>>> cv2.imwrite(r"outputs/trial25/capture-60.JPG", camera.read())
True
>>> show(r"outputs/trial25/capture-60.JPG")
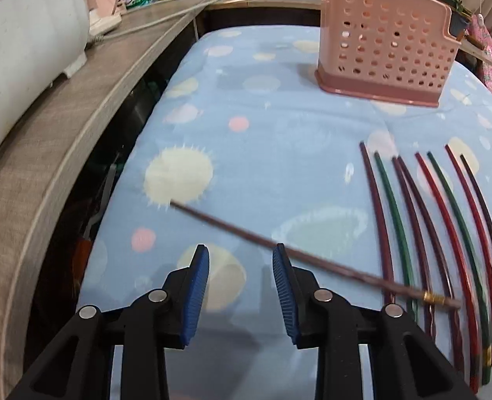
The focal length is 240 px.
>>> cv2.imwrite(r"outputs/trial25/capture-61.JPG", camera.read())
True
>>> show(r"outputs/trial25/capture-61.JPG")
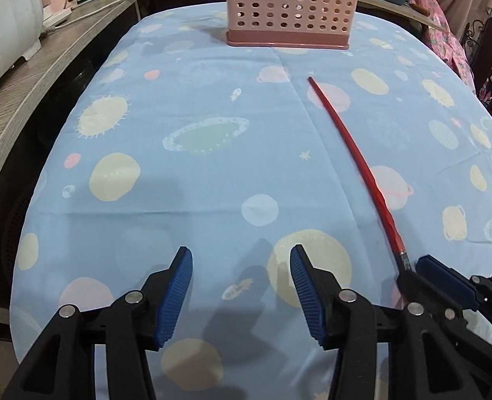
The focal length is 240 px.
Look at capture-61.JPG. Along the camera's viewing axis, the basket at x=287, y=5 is 23 centimeters out.
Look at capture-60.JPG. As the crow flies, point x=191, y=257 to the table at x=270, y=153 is 11 centimeters.
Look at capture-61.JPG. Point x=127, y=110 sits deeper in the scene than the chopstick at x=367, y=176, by 4 centimeters.
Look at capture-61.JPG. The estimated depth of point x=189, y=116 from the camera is 21 centimeters.
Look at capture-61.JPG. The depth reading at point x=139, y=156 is 18 centimeters.
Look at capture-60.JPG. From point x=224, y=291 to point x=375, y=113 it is 24 centimeters.
